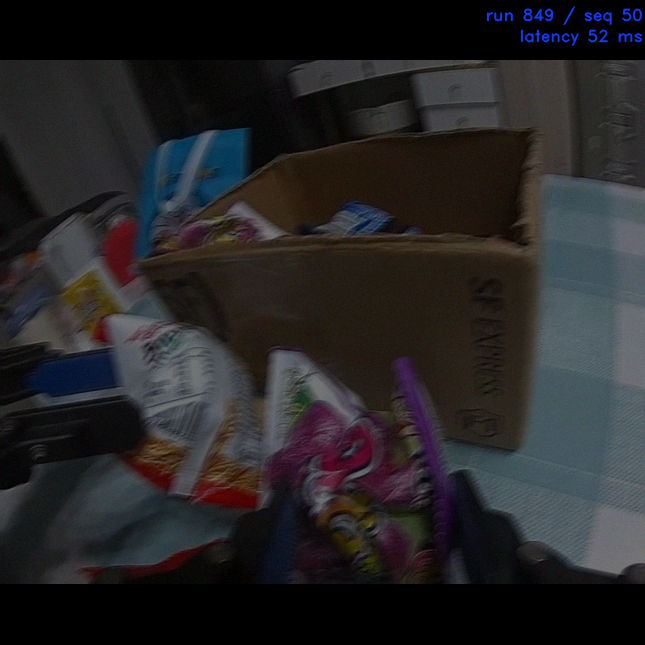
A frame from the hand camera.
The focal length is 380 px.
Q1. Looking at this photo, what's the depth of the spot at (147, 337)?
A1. 0.144 metres

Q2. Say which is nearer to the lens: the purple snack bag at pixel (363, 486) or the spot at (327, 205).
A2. the purple snack bag at pixel (363, 486)

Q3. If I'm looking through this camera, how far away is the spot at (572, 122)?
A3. 1.218 metres

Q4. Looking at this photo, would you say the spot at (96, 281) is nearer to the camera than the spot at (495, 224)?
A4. no

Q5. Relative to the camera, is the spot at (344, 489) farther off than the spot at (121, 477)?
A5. no

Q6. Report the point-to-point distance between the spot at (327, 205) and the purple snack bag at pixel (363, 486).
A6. 0.264 metres

